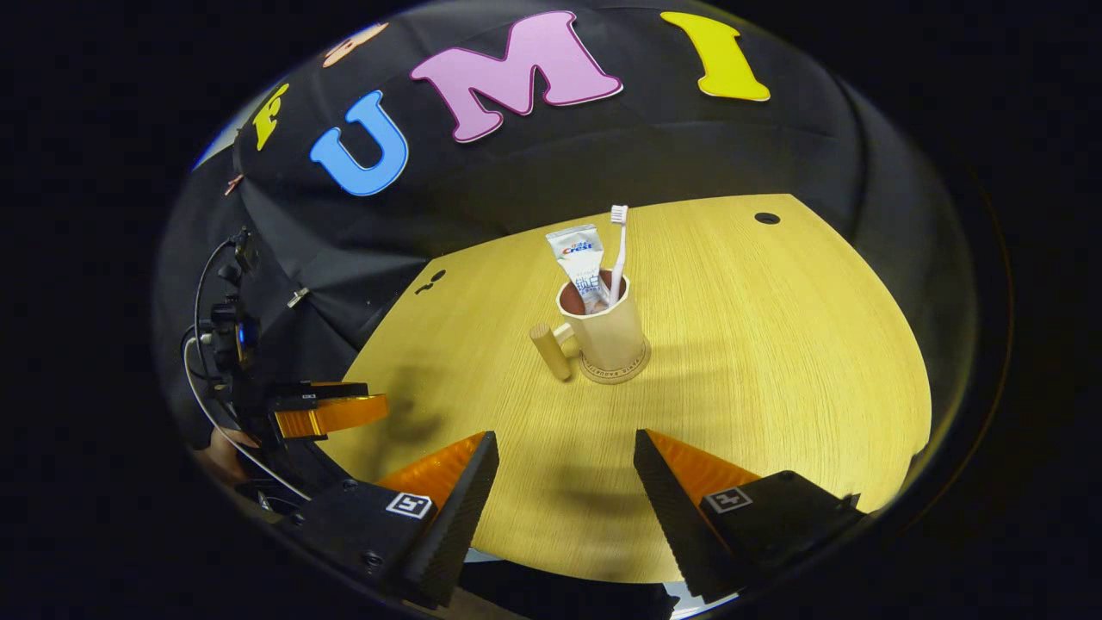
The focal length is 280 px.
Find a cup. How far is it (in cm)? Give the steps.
Position in the image: (614, 345)
Opposite edges: (537, 350), (638, 318)
Size in the image = √((638 − 537)² + (350 − 318)²) = 106 px
True size ≈ 10.4 cm
Distance from the camera = focal length × true size ÷ size in the image = 280 × 10.4 ÷ 106 = 27.5 cm
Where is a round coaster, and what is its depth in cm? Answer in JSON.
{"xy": [598, 375], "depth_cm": 30.4}
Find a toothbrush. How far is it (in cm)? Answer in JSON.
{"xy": [617, 207], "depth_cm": 23.0}
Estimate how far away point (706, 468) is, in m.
0.087
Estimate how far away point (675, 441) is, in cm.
11.7
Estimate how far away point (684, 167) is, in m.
0.456
